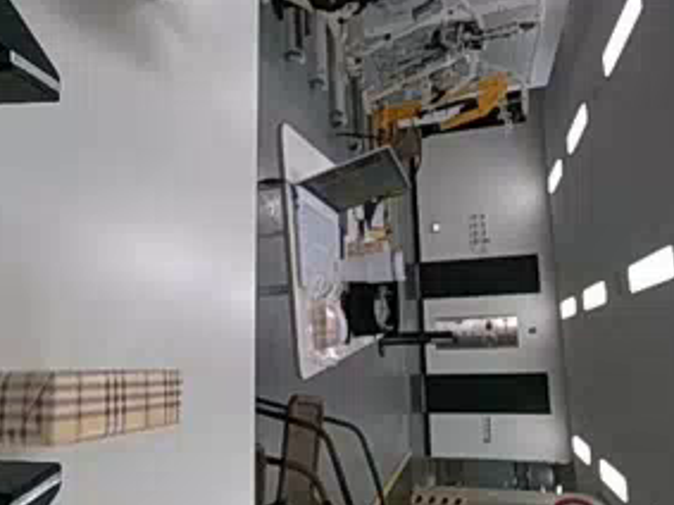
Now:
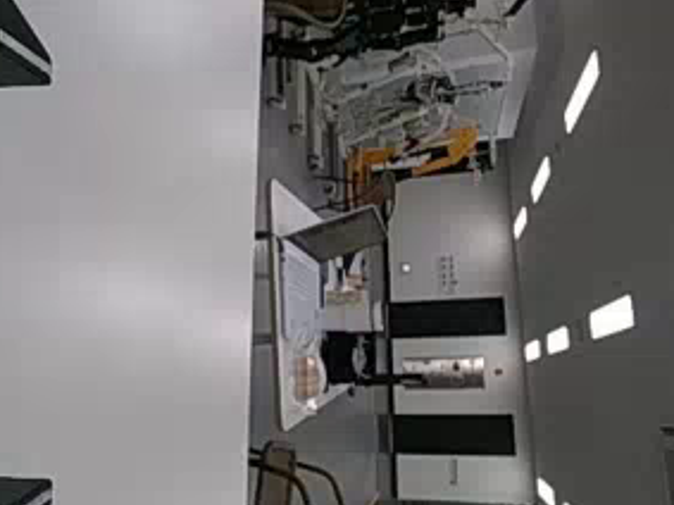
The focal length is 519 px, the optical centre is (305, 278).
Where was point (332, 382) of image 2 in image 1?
[354, 334]
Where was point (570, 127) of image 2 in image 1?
[608, 70]
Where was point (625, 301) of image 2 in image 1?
[666, 252]
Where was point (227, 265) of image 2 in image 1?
[225, 197]
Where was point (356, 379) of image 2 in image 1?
[379, 332]
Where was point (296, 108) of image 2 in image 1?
[316, 62]
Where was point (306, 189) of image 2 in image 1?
[329, 147]
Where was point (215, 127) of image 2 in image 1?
[206, 51]
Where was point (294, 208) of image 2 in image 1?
[307, 153]
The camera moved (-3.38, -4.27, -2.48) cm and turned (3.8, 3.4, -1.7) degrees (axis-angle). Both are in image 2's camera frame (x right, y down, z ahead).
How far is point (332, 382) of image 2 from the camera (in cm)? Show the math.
Same point in image 1: (354, 334)
Lens distortion: small
Without the rotation = (354, 334) rotated by (-3.8, -3.4, 1.7) degrees = (321, 370)
Parallax in y = 370 - 382 = -12 px
Pixels from centre = 370 - 278 = 92 px
Depth = (focal length * move down - pixels from centre * move ahead) / parallax = (519 * (-4.27) - 92 * (-2.48)) / (-12) = (-2216.13 - (-228.16)) / (-12) = -1987.97 / (-12) = 165.7 cm
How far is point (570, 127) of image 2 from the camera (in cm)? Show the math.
Same point in image 1: (608, 70)
Lens distortion: small
Without the rotation = (608, 70) rotated by (-3.8, -3.4, 1.7) degrees = (567, 123)
Parallax in y = 123 - 127 = -4 px, too small to triangulate
Depth ~ 587.2 cm
